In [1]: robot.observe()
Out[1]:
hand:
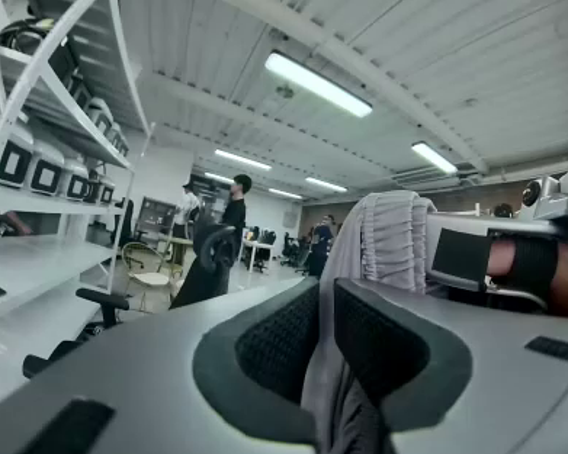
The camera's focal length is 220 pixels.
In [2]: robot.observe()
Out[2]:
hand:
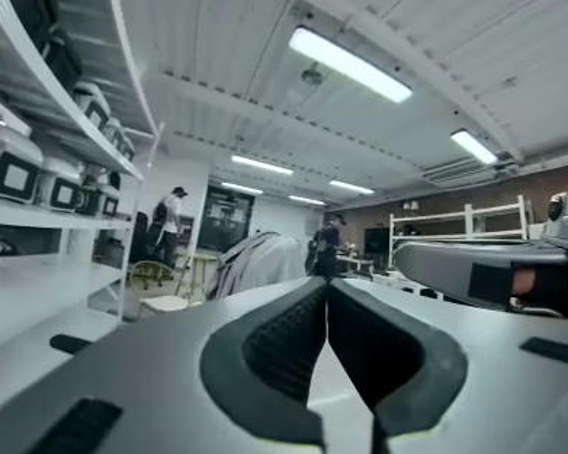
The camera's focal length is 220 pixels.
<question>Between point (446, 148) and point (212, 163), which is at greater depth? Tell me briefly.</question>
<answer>Between point (446, 148) and point (212, 163), the greater distance from the camera belongs to point (212, 163).</answer>
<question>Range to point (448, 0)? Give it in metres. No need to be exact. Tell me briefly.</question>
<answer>Point (448, 0) sits 0.8 meters from the camera.</answer>
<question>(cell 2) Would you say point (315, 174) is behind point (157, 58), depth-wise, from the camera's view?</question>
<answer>yes</answer>
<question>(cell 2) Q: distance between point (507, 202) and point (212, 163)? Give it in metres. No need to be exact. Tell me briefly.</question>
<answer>A string stretched from point (507, 202) to point (212, 163) would measure 6.4 meters.</answer>
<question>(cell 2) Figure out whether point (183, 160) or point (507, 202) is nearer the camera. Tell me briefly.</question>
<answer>Of point (507, 202) and point (183, 160), the shallower in depth is point (507, 202).</answer>
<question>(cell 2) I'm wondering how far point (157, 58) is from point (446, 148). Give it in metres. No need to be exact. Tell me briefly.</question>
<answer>The real-world distance between point (446, 148) and point (157, 58) is approximately 4.6 meters.</answer>
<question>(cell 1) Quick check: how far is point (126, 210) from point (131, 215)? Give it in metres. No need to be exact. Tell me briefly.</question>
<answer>Going straight from point (126, 210) to point (131, 215) covers 0.2 meters.</answer>
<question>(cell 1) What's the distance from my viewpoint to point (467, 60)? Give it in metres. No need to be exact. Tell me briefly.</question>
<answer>Along the camera's viewing axis, point (467, 60) is 1.2 meters out.</answer>
